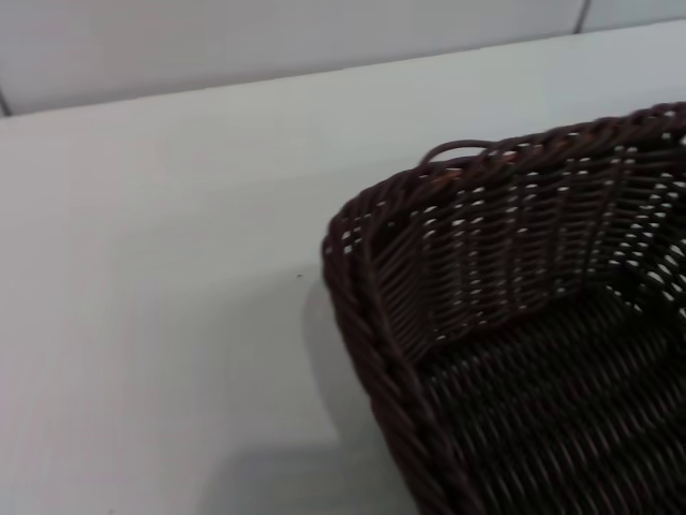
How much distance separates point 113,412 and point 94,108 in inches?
9.20

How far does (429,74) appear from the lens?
0.49m

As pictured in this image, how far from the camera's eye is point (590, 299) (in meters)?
0.36

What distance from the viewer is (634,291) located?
35.4cm

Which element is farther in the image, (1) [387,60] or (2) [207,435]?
(1) [387,60]

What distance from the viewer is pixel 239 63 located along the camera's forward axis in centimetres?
46.9

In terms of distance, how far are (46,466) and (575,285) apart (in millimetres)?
276

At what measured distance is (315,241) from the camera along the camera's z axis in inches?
15.13

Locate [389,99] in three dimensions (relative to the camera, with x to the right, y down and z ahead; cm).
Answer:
(3.9, -11.7, 47.4)

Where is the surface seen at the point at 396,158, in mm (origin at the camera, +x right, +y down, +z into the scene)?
(40, -68, 434)

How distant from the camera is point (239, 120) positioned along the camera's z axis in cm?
45.3

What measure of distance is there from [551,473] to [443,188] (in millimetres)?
139

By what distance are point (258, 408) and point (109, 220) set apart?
0.506 ft

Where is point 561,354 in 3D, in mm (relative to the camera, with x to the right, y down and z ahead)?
(114, 48, 334)

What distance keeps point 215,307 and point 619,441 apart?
210 millimetres

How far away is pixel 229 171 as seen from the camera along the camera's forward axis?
1.381 ft

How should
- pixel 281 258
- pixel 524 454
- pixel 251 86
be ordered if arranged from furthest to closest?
pixel 251 86
pixel 281 258
pixel 524 454

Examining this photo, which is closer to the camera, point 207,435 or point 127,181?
point 207,435

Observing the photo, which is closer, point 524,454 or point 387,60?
point 524,454

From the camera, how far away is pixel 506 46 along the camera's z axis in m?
0.52

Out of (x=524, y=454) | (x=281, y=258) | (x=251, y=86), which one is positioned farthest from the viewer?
(x=251, y=86)

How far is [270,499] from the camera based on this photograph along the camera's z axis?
29.2cm

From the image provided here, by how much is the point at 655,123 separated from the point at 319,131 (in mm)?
221
